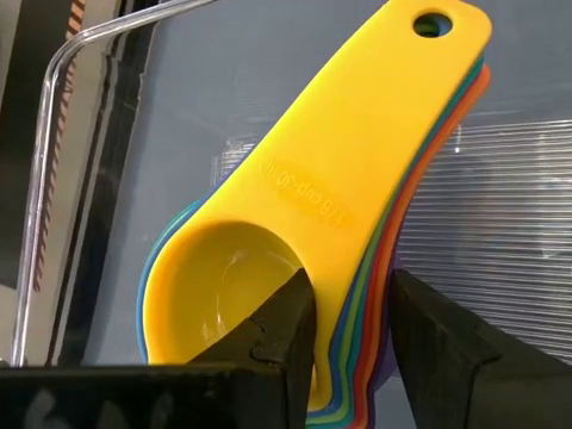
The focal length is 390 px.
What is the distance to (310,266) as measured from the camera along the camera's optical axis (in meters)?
0.090

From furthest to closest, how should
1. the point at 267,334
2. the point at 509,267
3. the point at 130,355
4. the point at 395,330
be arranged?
the point at 130,355
the point at 509,267
the point at 395,330
the point at 267,334

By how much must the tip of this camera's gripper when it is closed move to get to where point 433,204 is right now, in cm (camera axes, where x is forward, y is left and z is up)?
(7.5, -5.3, 2.5)

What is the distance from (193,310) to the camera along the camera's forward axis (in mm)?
109

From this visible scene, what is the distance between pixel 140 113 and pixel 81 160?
52mm

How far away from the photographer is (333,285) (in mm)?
88

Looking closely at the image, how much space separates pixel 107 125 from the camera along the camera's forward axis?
0.280 m

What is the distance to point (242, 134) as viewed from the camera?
243 millimetres

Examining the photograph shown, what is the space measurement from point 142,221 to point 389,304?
22.0cm

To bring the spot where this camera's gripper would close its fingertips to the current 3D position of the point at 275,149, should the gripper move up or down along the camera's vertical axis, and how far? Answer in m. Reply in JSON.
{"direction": "up", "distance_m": 0.037}

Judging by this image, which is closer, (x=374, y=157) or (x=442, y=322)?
(x=442, y=322)

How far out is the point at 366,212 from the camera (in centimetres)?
9.1

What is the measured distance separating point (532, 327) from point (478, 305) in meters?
0.023

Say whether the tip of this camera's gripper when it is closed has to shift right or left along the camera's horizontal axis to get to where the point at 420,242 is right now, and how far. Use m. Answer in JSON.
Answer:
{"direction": "right", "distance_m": 0.047}

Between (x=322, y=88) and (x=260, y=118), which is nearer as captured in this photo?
(x=322, y=88)

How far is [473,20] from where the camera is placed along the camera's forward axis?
10.2 centimetres

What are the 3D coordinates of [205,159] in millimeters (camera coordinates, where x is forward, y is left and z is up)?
(255, 51, 36)

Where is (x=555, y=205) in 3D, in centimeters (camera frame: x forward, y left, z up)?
(15.8, -11.8, 0.4)

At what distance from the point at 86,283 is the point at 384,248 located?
253 mm

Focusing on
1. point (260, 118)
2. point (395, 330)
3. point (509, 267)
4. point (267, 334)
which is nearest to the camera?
point (267, 334)

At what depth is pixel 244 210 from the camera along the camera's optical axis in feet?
0.319

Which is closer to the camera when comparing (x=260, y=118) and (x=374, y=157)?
(x=374, y=157)

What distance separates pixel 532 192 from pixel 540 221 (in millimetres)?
13

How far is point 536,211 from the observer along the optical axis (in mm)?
161

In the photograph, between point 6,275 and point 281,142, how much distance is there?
2.054 m

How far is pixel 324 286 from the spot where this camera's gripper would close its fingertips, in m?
0.023

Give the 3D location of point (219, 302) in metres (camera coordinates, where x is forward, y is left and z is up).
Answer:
(0.113, 0.019, -0.025)
